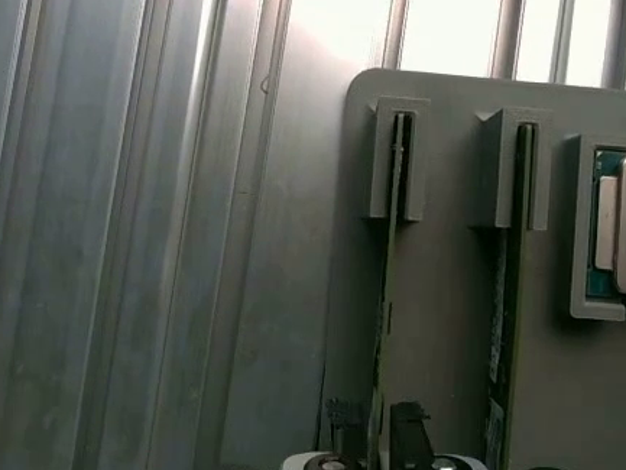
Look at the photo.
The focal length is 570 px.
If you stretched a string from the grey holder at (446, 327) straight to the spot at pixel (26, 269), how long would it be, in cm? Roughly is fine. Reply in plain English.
That's roughly 14 centimeters.
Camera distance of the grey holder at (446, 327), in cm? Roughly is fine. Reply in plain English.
Maybe 18 centimeters.
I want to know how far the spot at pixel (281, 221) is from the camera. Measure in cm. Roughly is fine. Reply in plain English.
It's about 19 centimeters away.
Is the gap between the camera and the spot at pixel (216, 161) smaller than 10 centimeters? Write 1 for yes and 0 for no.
0
